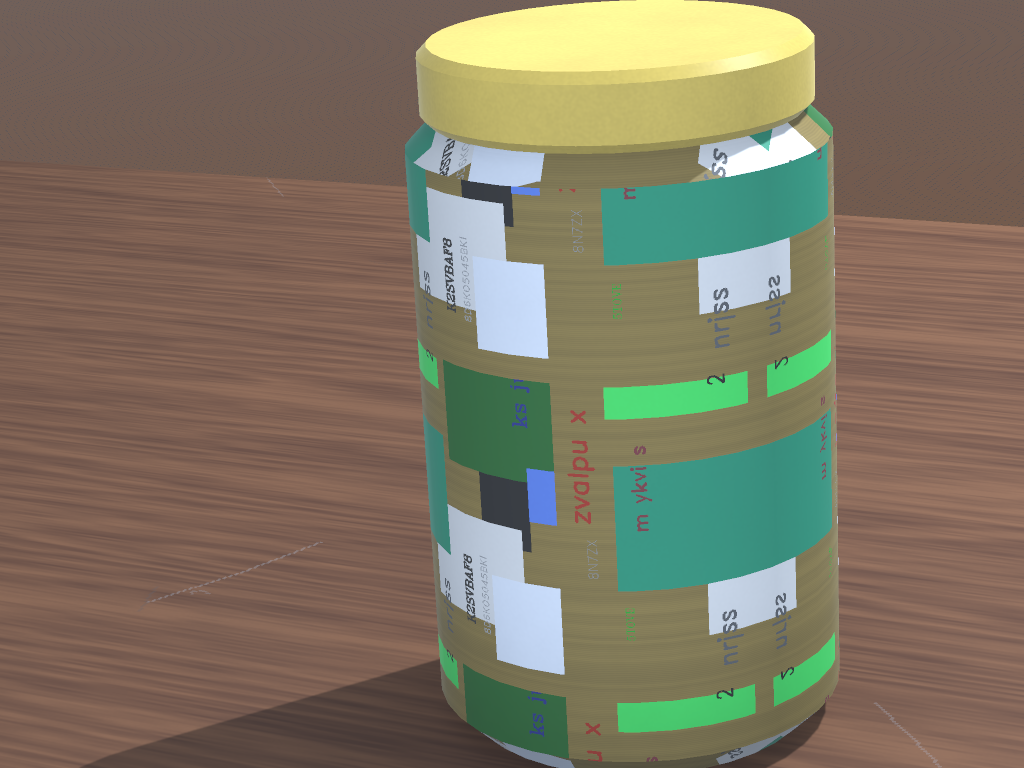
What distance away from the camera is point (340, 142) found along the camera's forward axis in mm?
3913

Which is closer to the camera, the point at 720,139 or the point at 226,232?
the point at 720,139

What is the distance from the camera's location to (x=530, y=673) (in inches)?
18.38

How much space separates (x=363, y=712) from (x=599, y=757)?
0.204ft

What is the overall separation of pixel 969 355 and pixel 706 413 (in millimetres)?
279

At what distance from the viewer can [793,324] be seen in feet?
1.482

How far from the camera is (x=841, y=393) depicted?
26.82 inches

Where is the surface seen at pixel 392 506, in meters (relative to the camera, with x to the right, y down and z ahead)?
(-0.030, 0.031, 0.617)

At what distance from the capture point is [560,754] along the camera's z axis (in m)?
0.469

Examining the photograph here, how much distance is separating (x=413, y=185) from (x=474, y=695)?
10.2 centimetres

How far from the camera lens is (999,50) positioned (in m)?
4.331

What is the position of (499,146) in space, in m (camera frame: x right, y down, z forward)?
(-0.002, -0.043, 0.440)

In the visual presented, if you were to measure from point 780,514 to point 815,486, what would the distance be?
1.2 centimetres

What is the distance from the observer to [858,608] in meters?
0.543

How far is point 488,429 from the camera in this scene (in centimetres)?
45.5

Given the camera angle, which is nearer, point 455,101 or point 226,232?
point 455,101

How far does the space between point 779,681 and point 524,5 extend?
4649mm

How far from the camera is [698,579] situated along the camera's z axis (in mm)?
455

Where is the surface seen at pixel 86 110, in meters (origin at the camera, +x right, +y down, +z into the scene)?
(-0.746, -0.479, 4.263)

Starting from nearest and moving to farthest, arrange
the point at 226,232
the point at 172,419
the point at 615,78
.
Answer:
1. the point at 615,78
2. the point at 172,419
3. the point at 226,232

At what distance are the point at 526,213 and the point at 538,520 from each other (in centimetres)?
5.9

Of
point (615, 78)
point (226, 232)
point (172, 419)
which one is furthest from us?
point (226, 232)

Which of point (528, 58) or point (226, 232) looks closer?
point (528, 58)
